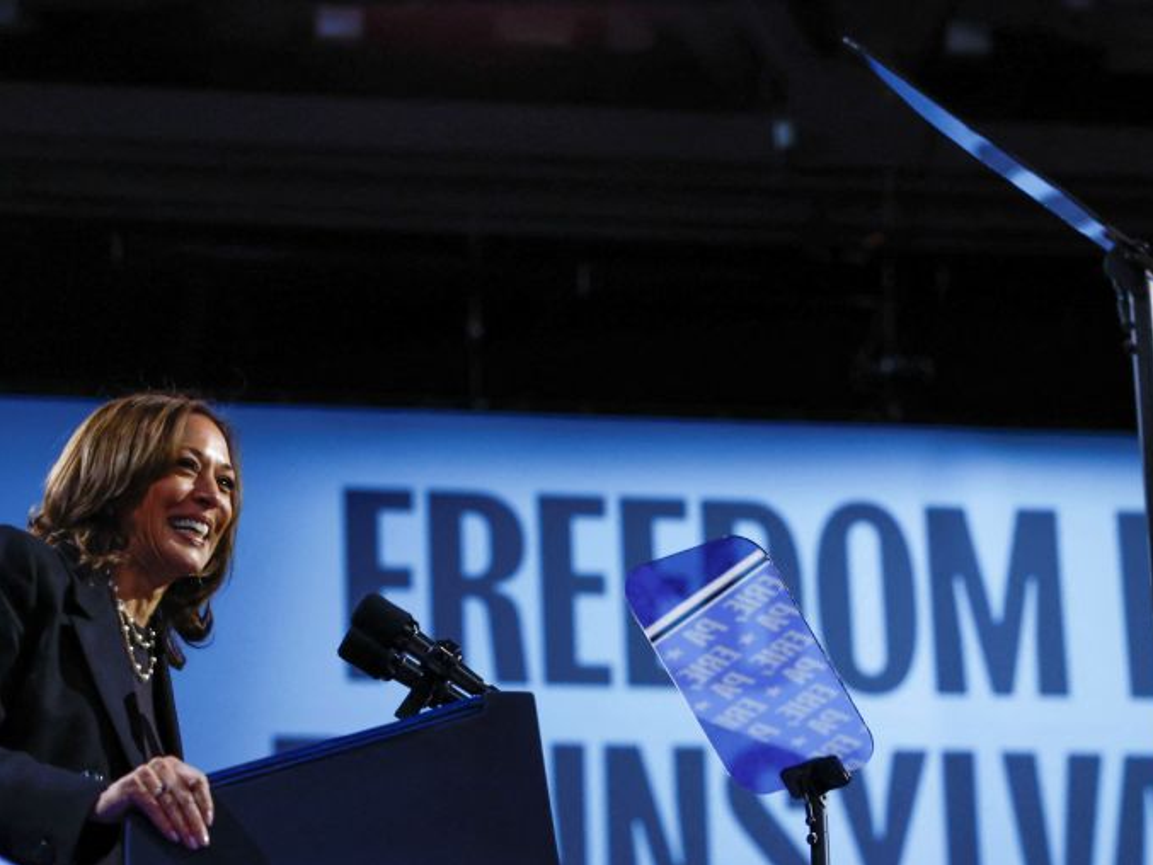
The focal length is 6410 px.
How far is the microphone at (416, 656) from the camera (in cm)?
741.8
